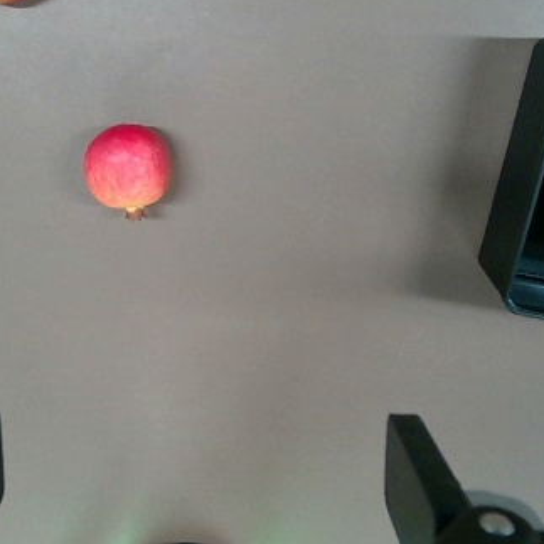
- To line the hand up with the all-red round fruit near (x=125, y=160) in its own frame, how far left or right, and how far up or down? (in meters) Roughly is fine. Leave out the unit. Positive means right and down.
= (-0.08, -0.06)
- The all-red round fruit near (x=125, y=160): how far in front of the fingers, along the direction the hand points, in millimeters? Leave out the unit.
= 407
